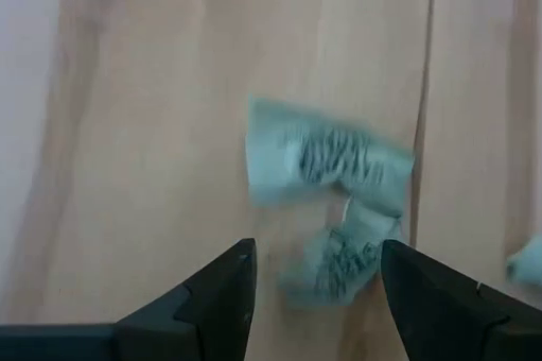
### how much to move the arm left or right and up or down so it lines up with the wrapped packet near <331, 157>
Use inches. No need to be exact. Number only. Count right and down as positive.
(0, -1)

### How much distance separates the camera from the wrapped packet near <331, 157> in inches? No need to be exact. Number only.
4

